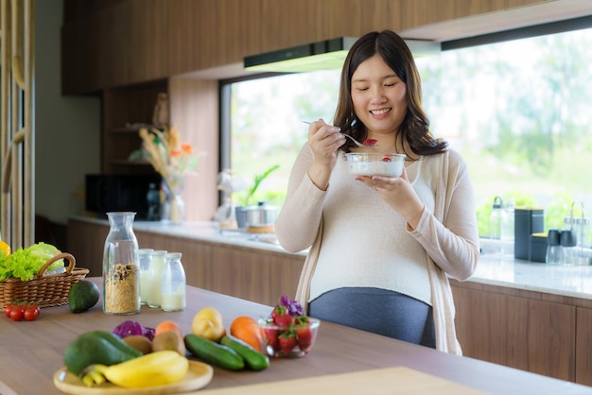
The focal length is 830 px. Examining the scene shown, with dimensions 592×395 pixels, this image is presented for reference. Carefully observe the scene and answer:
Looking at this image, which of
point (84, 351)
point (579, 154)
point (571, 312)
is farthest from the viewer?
point (579, 154)

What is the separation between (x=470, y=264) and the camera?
2086 millimetres

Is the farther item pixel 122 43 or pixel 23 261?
pixel 122 43

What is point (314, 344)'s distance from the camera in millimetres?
1793

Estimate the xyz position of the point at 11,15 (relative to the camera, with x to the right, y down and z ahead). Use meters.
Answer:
(-1.79, -1.15, 5.26)

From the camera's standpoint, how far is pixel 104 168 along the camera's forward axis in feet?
20.9

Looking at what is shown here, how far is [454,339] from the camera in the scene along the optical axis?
205 centimetres

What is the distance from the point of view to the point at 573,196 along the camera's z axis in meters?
3.50

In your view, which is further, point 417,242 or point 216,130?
point 216,130

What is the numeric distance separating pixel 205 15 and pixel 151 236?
138cm

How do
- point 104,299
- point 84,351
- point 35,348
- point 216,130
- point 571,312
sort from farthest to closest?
point 216,130 > point 571,312 > point 104,299 > point 35,348 > point 84,351

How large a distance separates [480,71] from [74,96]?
4077mm

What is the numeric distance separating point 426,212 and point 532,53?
1929 mm

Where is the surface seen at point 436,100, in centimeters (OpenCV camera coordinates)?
(69, -48, 412)

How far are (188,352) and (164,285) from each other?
55 cm

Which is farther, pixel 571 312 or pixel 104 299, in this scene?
pixel 571 312

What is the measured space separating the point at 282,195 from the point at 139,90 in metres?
1.85

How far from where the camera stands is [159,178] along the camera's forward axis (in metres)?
5.88

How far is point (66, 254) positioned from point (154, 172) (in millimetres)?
3969

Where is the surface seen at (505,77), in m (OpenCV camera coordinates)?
(0.95, -0.54, 3.77)

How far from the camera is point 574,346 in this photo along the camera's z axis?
2.63 metres

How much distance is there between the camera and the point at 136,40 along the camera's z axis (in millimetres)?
5762

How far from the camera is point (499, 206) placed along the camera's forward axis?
3.71 m
